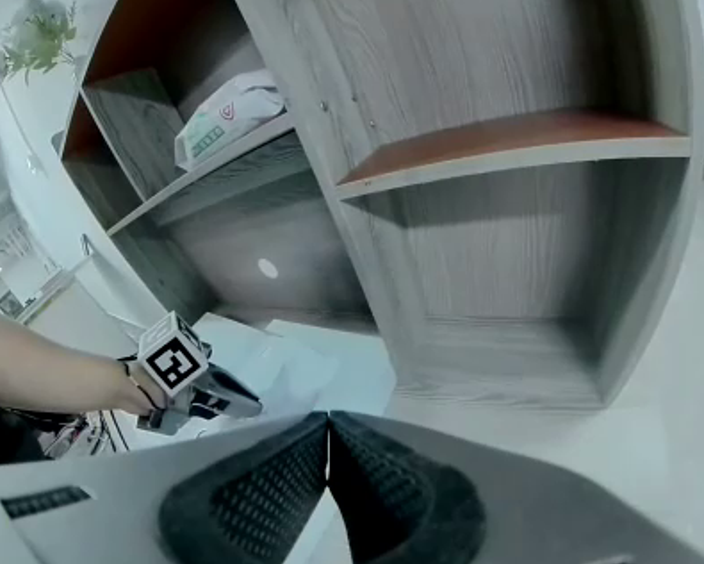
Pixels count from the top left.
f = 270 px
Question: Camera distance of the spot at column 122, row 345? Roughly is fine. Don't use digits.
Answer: Ninety-eight centimetres

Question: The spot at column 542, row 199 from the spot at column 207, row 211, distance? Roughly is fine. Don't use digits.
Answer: Fifty-six centimetres

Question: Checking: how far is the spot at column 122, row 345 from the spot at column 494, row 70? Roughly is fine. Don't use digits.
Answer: One hundred fifty-two centimetres

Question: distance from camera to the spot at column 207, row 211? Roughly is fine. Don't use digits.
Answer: Forty-nine centimetres

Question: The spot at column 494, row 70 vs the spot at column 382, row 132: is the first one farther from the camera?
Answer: No

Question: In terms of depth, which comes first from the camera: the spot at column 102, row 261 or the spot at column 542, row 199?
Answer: The spot at column 542, row 199

